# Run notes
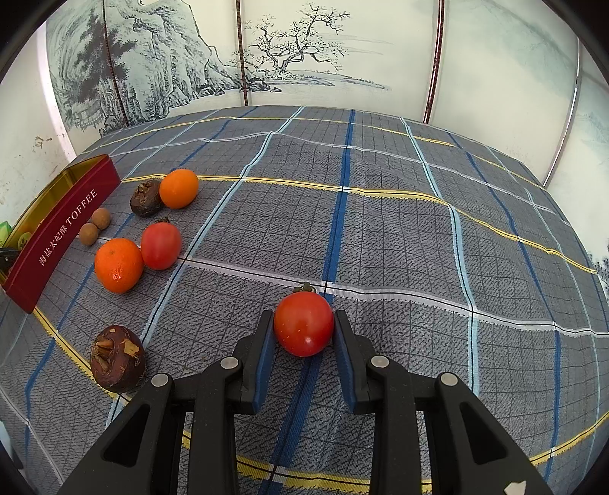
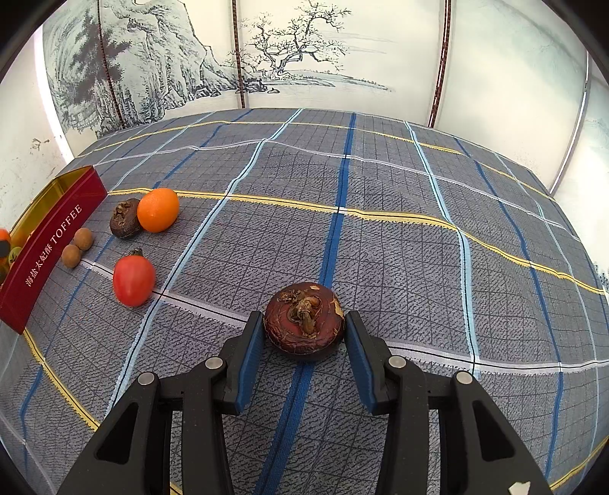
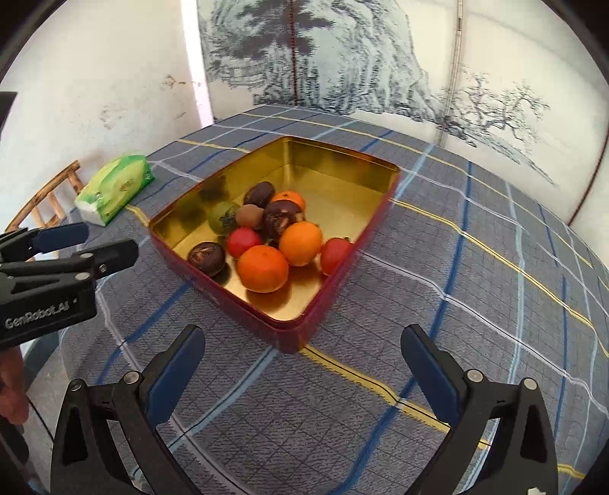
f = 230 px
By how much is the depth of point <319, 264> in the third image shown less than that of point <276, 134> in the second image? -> 88 millimeters
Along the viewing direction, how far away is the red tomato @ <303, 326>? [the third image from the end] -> 99 millimeters
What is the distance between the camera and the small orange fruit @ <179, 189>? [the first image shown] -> 180 millimeters
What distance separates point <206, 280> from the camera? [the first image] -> 147 millimeters
